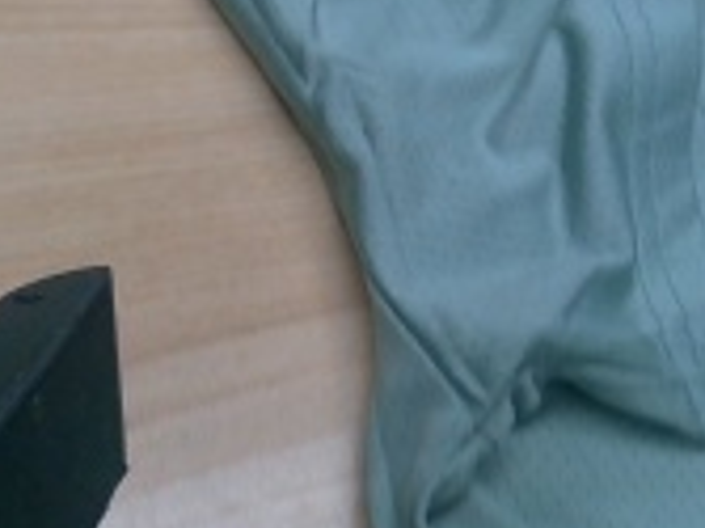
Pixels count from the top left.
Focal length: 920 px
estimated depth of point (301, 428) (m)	0.16
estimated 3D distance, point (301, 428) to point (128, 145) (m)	0.07
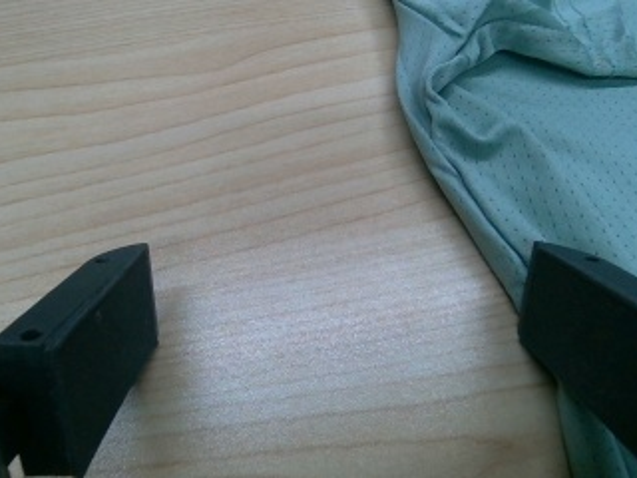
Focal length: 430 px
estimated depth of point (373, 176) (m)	0.12
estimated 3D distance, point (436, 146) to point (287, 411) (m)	0.08
